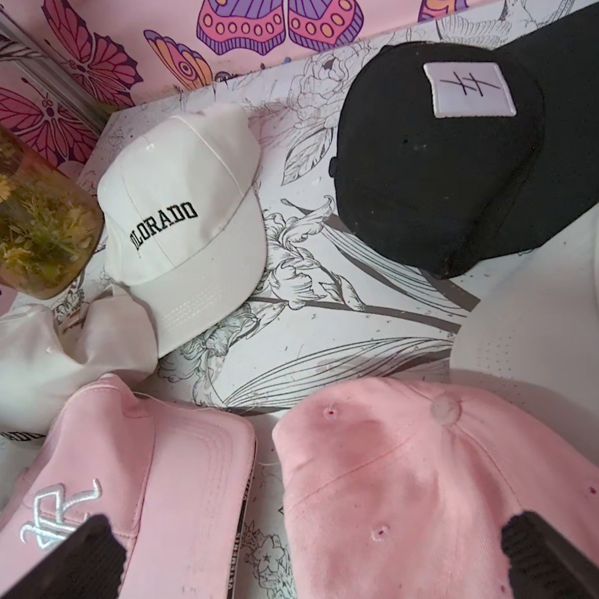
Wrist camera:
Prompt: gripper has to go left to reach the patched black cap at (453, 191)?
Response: no

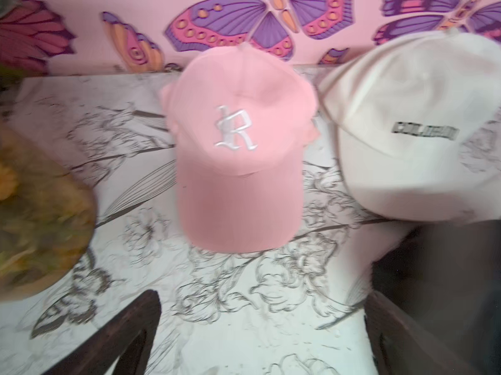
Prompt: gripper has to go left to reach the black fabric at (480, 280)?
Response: no

